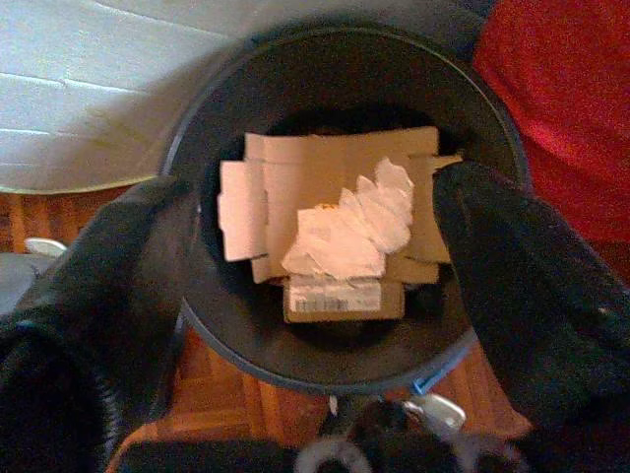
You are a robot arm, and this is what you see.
* **the crumpled paper at (345,231) compared to the surface at (275,33), nearer:** the surface at (275,33)
* **the small labelled box at (341,295) camera depth:** 0.40 m
* **the surface at (308,117) range from camera:** 0.40 m
